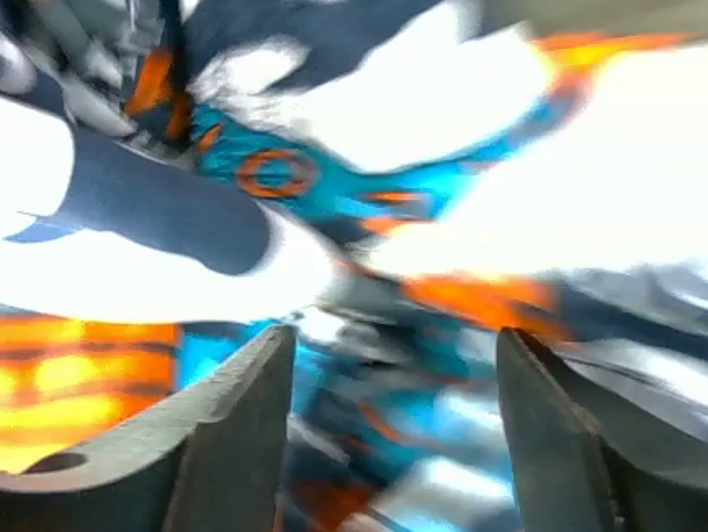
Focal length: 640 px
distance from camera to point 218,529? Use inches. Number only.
3.7
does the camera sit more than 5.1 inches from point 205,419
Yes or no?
no
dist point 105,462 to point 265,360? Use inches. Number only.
2.0
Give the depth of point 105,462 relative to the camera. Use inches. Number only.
2.9
